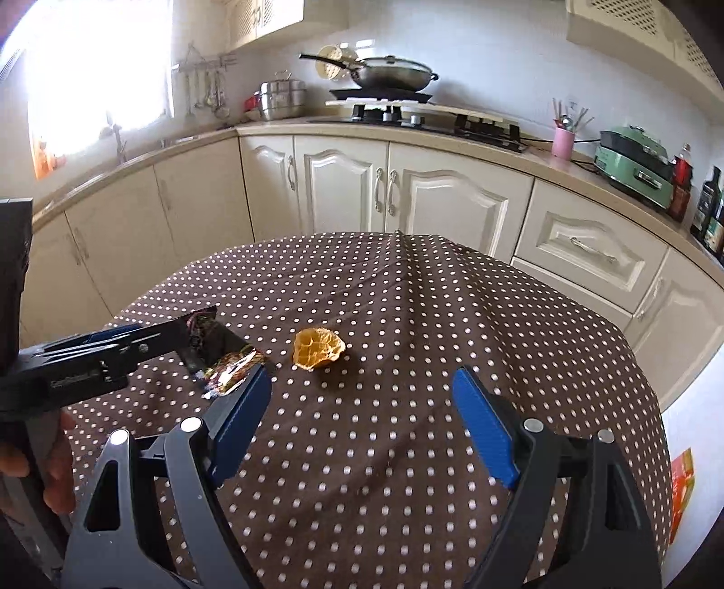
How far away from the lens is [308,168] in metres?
0.924

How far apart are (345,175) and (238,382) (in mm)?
812

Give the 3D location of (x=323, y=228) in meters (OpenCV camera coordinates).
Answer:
(-0.143, -0.262, 1.049)

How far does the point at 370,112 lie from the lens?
0.900m

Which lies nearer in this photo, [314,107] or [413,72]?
[413,72]

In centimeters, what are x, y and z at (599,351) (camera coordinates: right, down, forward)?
(21.7, 5.0, 18.2)

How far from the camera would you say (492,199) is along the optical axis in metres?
0.610

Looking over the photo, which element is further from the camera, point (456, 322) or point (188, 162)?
point (188, 162)

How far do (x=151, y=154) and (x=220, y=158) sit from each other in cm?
33.6

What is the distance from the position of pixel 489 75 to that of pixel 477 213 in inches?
28.26

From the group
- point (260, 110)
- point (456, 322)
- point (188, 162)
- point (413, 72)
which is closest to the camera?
point (456, 322)

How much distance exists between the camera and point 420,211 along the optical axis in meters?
0.760

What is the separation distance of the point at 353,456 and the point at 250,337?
0.399ft

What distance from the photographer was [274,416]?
15.8 cm

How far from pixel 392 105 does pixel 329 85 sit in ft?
2.533

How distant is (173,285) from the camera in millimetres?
261

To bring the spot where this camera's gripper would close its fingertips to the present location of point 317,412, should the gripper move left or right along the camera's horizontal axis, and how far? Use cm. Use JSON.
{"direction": "left", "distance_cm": 2.8}

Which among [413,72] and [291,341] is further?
[413,72]

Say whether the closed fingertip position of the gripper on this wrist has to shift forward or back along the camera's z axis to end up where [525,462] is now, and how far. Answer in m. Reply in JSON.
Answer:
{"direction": "back", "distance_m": 0.072}

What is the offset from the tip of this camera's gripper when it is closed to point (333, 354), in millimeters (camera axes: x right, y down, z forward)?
(-20, 3, 59)

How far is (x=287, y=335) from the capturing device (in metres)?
0.211

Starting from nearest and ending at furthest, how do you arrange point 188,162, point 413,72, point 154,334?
1. point 154,334
2. point 413,72
3. point 188,162

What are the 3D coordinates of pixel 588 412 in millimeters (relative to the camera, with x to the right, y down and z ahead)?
(168, 85, 143)

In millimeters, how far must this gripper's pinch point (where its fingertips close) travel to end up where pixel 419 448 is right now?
61

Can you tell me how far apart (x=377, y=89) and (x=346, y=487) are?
1080mm

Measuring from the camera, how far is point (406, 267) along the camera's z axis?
0.274 metres

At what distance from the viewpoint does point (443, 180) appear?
2.189ft
